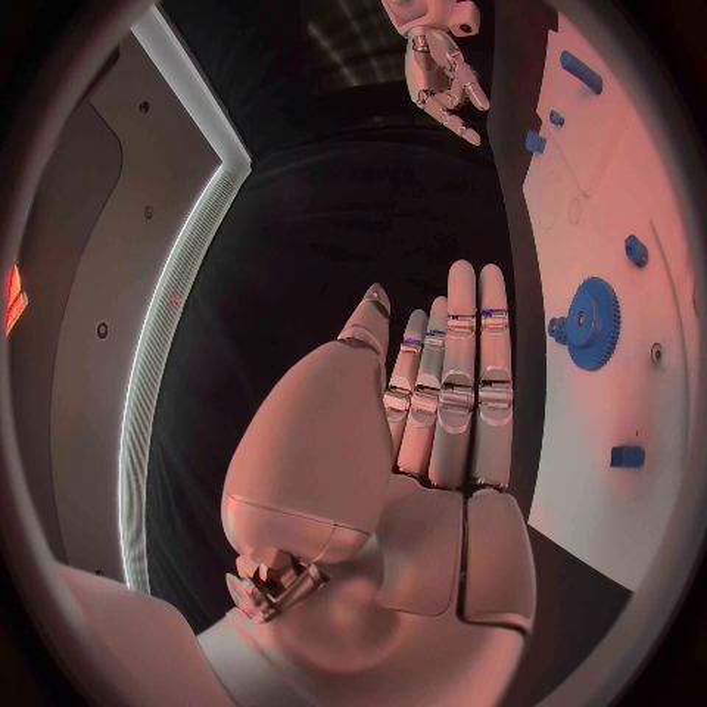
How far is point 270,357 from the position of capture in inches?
26.88

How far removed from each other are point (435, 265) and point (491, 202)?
1.128 ft

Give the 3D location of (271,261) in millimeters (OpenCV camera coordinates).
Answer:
(-385, -335, 817)

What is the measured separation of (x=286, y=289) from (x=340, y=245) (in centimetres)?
25.2

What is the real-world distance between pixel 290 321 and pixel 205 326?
0.579m

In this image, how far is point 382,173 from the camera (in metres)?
0.768

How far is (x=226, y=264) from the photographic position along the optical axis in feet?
3.115

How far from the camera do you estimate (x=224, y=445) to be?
2.131ft

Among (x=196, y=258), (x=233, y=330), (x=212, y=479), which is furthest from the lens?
(x=196, y=258)

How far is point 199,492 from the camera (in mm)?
626

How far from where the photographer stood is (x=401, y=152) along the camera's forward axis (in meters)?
0.777

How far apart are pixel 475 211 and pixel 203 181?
5.430ft

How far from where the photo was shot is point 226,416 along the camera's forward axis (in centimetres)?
67.9

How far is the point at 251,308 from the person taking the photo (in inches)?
30.63

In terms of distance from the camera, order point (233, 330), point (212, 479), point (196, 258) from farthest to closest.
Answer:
1. point (196, 258)
2. point (233, 330)
3. point (212, 479)

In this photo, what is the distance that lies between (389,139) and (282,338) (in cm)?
99.7

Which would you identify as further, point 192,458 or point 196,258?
point 196,258

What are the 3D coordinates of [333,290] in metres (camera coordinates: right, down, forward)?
(-0.082, -0.175, 0.672)

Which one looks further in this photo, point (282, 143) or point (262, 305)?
point (282, 143)

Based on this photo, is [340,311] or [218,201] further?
[218,201]

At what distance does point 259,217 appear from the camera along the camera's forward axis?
0.969 meters

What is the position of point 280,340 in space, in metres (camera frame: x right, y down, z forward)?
(-0.275, -0.039, 0.687)

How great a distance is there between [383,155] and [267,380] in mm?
986
